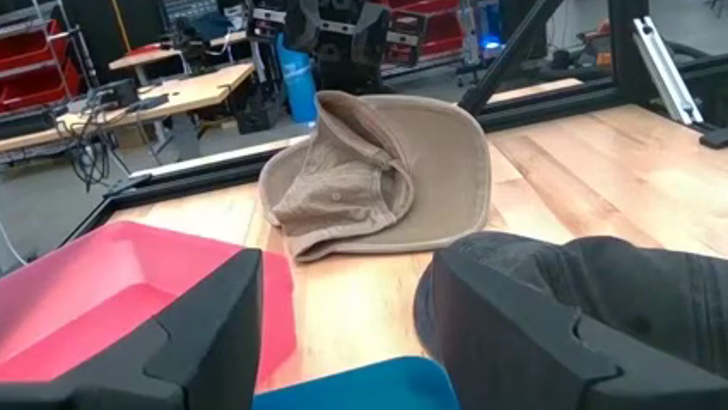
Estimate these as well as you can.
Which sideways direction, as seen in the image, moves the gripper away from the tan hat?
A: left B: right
A: left
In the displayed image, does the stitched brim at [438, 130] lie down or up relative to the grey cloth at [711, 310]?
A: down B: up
B: up
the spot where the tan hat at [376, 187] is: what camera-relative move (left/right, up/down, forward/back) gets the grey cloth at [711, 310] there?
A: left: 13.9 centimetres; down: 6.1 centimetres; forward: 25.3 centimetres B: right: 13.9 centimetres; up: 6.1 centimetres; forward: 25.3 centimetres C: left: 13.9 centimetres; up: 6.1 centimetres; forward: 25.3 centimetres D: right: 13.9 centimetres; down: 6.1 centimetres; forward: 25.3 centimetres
C: left: 13.9 centimetres; up: 6.1 centimetres; forward: 25.3 centimetres
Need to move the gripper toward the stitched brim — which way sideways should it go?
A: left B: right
B: right
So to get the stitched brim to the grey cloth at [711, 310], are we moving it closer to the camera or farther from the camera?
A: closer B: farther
A: closer
